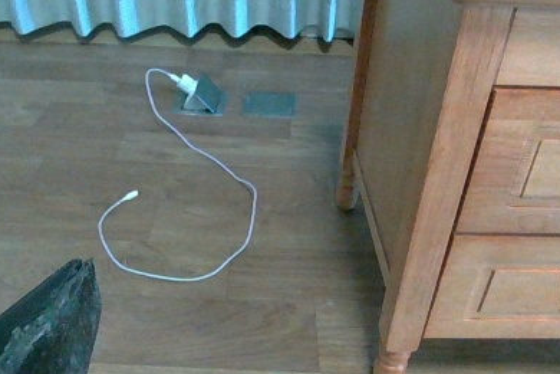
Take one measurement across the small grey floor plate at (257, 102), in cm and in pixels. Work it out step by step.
Real size: about 11.9 cm
Opposite edges: (243, 105), (295, 105)
Size in the image = 295 - 243 = 52 px
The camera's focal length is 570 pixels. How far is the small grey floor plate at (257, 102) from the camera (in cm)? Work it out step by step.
Distance = focal length * real size / size in the image = 570 * 11.9 / 52 = 130.4 cm
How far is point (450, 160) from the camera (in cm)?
48.2
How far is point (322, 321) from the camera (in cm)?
79.1
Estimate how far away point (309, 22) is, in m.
1.620
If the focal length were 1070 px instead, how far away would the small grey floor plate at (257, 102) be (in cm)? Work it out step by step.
Distance = focal length * real size / size in the image = 1070 * 11.9 / 52 = 244.9 cm
